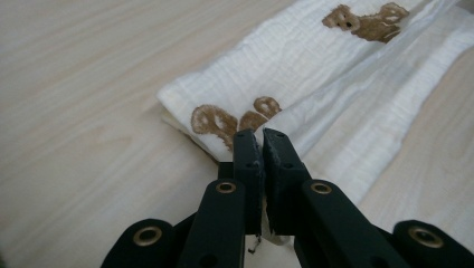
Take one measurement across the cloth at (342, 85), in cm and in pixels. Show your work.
Physical size ≈ 14.9 cm
Edge pixels: (263, 24), (405, 134)
Size in the image = √((405 − 263)² + (134 − 24)²) = 180 px
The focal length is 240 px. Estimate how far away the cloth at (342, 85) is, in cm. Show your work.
Depth = focal length × physical size / size in the image = 240 × 14.9 / 180 = 19.9 cm
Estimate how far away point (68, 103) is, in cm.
17.7
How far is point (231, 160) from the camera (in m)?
0.145
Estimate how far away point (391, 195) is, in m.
0.152
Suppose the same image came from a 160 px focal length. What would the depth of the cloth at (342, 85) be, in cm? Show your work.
Depth = focal length × physical size / size in the image = 160 × 14.9 / 180 = 13.2 cm
